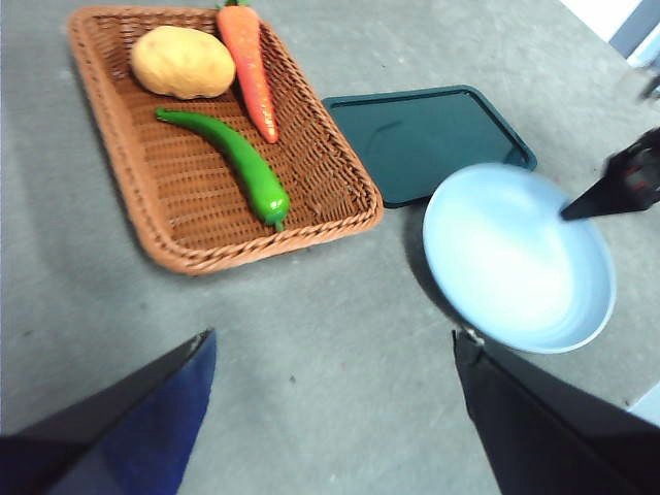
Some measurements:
Q1. Where does the orange carrot lie, in centimetres, relative to the point between the gripper's closed fingertips? Use camera axes x right, y down, z forward.
A1. (-8.1, -20.1, 32.0)

Q2. Relative to the camera, what is the 3D location of the pepper? Give three values in centimetres along the axes x right, y down, z forward.
A2. (-8.9, -7.9, 40.8)

Q3. The yellow potato's position minus the fingertip position, in camera axes x right, y down, z forward, units of centimetres: what is it?
A3. (-13.7, -19.3, 28.7)

